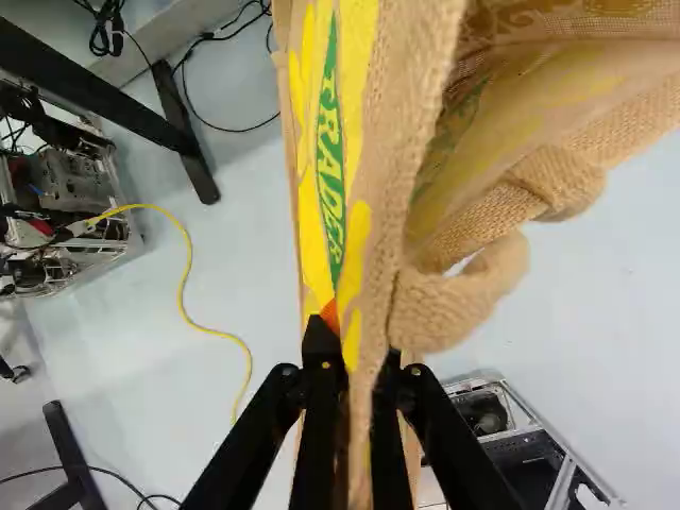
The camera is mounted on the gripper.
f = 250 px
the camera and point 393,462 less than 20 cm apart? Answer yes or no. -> yes
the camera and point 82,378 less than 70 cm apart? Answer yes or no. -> no
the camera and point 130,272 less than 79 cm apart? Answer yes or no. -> no
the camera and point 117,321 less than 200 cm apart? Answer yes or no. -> yes
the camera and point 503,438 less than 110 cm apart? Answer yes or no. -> yes
